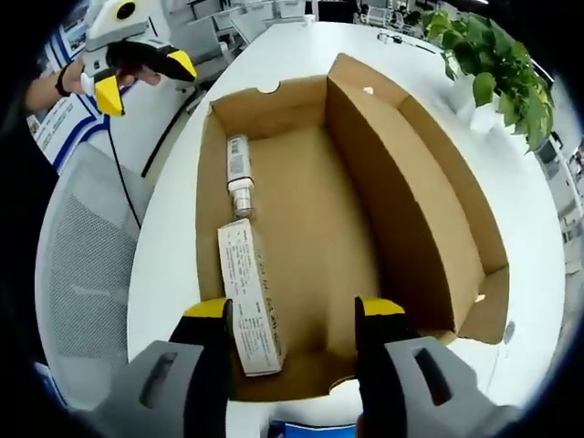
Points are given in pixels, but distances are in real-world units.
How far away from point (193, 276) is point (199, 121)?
0.292 m

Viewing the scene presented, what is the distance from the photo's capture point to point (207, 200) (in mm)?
153

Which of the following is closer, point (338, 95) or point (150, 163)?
point (338, 95)

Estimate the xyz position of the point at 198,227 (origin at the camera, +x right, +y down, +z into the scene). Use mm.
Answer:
(-68, 9, 128)

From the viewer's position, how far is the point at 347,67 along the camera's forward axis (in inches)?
7.16

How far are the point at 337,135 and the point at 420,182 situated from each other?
131 millimetres

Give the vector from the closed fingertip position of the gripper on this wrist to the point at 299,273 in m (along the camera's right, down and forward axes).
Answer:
(-0.004, 0.001, 0.057)

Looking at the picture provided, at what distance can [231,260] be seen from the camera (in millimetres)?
132

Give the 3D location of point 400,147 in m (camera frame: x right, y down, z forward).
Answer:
(0.100, -0.064, 0.153)

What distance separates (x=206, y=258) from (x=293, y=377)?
0.108 m

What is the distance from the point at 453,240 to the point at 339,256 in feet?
0.369

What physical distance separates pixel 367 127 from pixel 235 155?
15.5 centimetres

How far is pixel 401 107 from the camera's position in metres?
0.239

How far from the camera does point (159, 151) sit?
1.420 m

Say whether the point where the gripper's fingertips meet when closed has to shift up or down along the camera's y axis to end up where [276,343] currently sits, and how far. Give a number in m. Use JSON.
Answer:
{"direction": "down", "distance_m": 0.038}

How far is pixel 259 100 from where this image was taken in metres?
0.205

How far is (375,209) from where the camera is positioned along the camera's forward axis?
0.183 m

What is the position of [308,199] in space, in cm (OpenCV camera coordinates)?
(1.8, -1.9, 21.9)

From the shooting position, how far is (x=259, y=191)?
9.00 inches

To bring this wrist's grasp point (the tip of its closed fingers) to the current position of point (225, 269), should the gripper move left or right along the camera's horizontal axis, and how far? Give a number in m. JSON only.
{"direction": "left", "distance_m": 0.060}

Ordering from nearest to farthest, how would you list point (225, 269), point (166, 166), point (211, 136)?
point (225, 269) → point (211, 136) → point (166, 166)

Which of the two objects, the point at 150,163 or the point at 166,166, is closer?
the point at 166,166

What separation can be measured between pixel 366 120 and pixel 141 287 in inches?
13.09

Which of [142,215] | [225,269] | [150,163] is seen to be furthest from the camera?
[150,163]

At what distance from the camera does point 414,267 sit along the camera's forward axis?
0.126m

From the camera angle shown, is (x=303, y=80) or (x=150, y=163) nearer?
(x=303, y=80)

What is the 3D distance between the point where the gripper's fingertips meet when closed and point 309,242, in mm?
76
